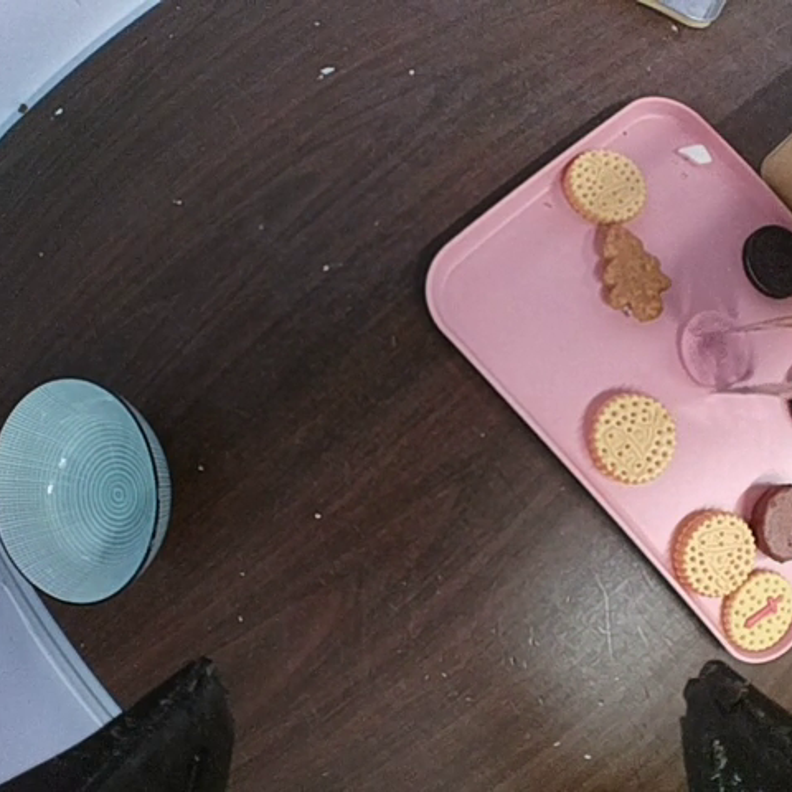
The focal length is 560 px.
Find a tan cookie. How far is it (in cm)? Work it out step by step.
Pixel: (632, 428)
Edge pixels: (632, 395), (632, 484)
Apparent size = 484 - 395 = 89 px
Physical size ≈ 4.6 cm
Distance = focal length * physical size / apparent size = 560 * 4.6 / 89 = 28.9 cm
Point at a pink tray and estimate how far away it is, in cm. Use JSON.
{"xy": [512, 287], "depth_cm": 29.3}
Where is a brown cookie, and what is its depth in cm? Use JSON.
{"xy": [784, 523], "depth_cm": 26.9}
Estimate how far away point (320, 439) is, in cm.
28.7
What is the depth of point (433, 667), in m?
0.277
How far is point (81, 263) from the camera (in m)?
0.293
